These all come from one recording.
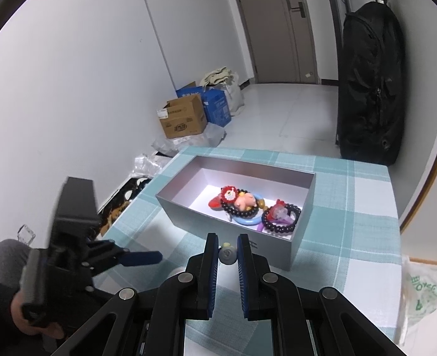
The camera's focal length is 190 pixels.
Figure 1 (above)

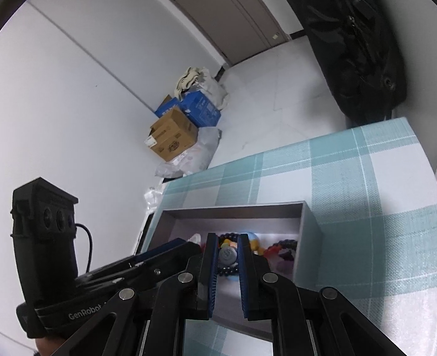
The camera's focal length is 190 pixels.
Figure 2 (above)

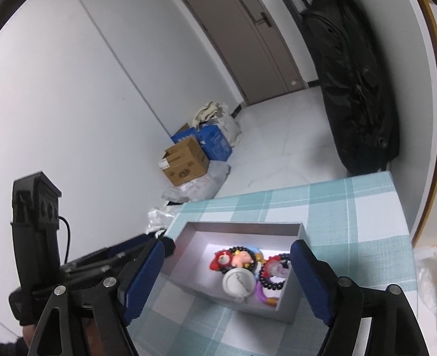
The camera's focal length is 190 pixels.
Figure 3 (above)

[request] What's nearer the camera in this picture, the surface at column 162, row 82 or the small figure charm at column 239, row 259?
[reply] small figure charm at column 239, row 259
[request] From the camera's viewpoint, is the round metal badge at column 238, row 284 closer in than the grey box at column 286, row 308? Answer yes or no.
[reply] no
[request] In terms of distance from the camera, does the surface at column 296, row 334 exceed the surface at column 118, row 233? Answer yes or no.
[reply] no
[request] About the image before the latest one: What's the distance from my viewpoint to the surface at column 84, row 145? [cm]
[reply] 89.2
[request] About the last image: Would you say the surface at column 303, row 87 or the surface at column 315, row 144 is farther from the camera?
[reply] surface at column 303, row 87
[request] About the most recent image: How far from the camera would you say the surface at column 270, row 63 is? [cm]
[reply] 201.2
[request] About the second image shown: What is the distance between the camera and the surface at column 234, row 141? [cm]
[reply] 114.7
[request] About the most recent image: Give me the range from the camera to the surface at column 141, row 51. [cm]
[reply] 128.0
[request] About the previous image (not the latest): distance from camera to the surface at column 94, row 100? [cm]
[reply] 95.5
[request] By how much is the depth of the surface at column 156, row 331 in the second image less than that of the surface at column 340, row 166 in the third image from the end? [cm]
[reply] 23.9
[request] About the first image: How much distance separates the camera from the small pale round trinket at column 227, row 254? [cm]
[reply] 11.7
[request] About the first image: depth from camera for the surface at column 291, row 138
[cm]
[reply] 117.2
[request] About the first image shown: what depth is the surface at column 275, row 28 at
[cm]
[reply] 175.0
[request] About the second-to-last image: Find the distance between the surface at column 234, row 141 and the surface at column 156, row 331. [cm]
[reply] 114.0
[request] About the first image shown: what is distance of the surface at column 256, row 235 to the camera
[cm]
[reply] 16.8
